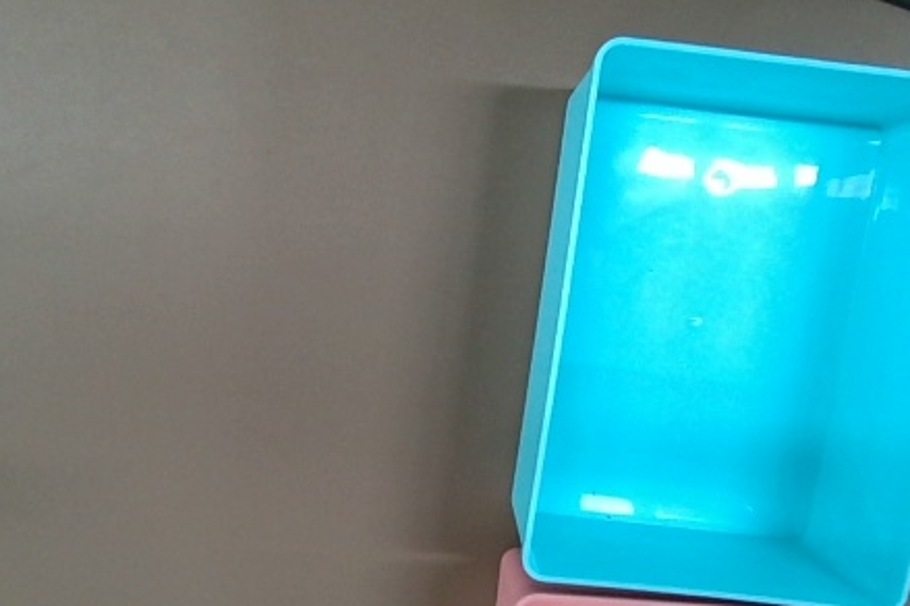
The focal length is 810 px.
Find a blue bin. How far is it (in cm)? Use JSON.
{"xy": [770, 221], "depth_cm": 56.4}
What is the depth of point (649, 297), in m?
0.572
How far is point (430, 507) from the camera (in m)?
0.591
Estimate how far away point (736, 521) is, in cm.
59.6
